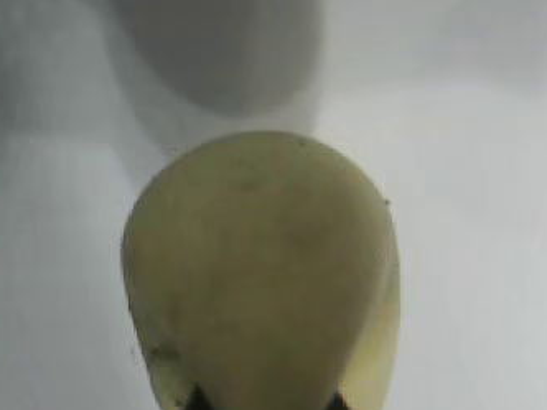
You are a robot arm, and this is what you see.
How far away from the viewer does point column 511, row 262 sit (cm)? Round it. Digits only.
18
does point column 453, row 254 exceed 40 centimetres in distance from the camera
No.
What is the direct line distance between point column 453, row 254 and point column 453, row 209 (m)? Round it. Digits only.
0.01
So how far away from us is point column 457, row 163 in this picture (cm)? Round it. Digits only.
18
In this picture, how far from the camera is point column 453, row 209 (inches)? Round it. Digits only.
7
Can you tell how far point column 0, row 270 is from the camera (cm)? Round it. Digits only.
21
